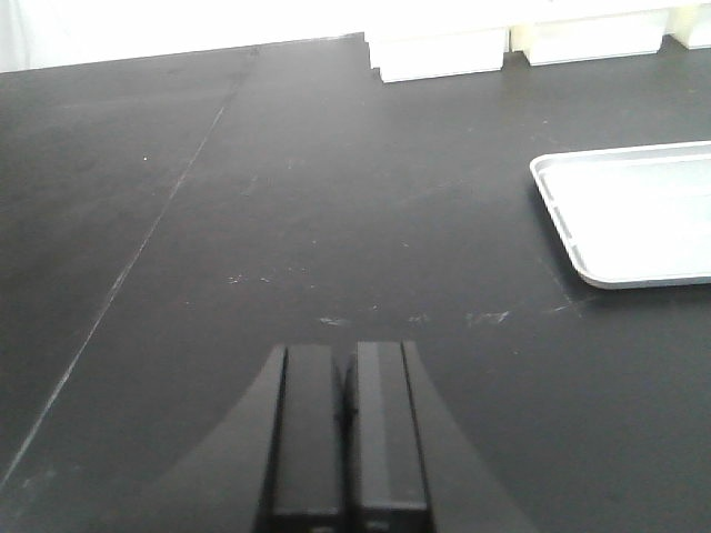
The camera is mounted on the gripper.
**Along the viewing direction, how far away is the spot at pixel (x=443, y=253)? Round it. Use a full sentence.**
The z-distance from the camera to the spot at pixel (x=443, y=253) is 35 centimeters.

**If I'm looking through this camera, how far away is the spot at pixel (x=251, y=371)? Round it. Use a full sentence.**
Measured from the camera, the spot at pixel (x=251, y=371) is 29 centimeters away.

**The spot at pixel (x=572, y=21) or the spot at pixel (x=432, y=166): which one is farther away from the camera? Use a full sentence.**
Of the two, the spot at pixel (x=572, y=21) and the spot at pixel (x=432, y=166), the farther is the spot at pixel (x=572, y=21).

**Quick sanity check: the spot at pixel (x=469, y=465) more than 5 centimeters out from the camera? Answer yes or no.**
Yes

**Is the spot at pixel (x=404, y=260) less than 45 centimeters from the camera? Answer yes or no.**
Yes

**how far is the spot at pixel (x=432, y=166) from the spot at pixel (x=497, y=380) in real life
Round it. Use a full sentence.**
A straight line from the spot at pixel (x=497, y=380) to the spot at pixel (x=432, y=166) would be 22 centimeters long.

